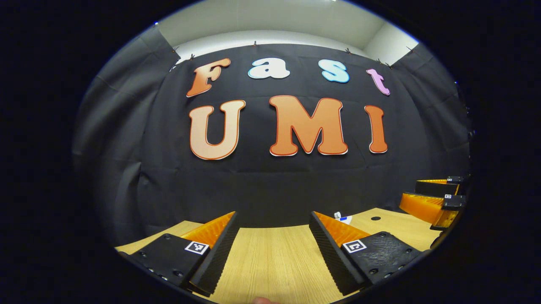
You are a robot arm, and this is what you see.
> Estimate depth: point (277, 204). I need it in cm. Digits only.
57.1
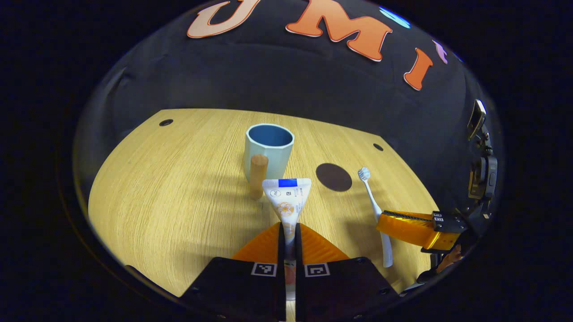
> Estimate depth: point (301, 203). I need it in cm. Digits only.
14.8
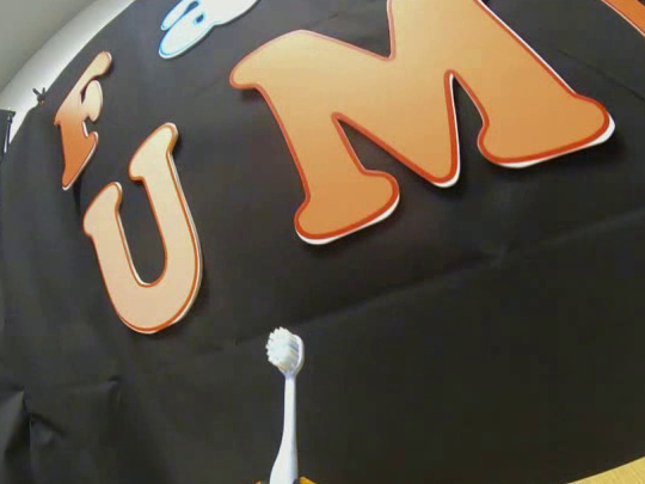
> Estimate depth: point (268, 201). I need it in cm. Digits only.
43.1
